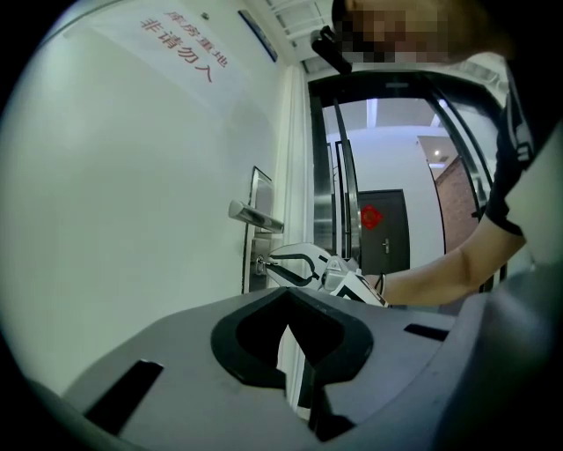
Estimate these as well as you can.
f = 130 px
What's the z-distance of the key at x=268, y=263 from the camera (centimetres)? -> 24
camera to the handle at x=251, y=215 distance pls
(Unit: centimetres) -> 16
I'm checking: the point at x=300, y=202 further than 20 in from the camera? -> no
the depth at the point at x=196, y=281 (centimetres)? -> 15
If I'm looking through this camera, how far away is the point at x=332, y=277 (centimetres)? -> 16
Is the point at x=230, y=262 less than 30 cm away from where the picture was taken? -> yes
